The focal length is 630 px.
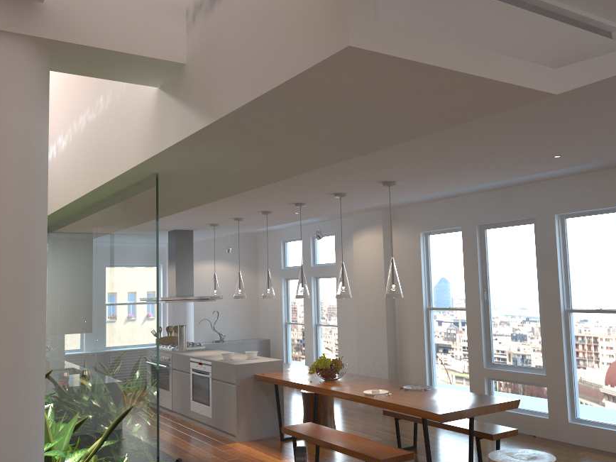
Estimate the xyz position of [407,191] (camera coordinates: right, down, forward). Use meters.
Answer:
(0.94, -0.38, 5.94)

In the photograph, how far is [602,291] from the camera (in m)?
6.21

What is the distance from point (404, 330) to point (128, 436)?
5413mm

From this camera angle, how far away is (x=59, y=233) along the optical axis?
5300 mm

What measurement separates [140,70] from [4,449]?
1.55 metres

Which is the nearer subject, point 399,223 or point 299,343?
point 399,223

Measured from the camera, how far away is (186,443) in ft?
22.5

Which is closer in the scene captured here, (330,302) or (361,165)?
(361,165)

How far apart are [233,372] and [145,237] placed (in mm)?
3801

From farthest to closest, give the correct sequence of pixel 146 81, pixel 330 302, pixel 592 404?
pixel 330 302 > pixel 592 404 > pixel 146 81

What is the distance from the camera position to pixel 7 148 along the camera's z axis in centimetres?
223

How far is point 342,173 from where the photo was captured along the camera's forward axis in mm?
4929

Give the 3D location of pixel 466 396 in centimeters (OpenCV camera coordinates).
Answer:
(132, 138, 523)

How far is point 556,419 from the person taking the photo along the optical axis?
6480mm

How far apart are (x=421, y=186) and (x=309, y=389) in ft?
7.36

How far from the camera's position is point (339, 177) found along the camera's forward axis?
5.08 metres

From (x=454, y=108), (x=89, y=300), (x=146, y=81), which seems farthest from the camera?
(x=89, y=300)

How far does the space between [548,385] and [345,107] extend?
17.6ft

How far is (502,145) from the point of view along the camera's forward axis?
4079mm

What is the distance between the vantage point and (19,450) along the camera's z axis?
2.18 metres

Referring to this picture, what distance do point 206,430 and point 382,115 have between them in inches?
238

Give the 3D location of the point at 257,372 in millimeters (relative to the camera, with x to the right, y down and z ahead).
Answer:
(-564, 1580, 7033)

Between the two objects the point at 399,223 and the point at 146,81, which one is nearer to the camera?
the point at 146,81
